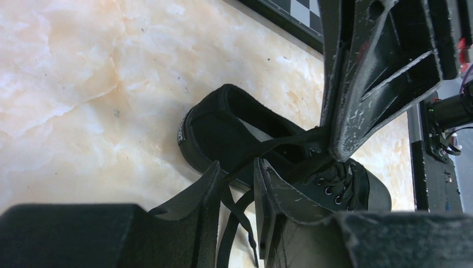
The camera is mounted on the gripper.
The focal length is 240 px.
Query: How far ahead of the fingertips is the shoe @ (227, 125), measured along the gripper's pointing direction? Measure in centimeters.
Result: About 3.3 centimeters.
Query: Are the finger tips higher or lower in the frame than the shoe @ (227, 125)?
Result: The finger tips are lower in the frame.
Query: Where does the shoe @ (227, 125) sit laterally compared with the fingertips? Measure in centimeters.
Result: Just about 0.9 centimeters to the left.
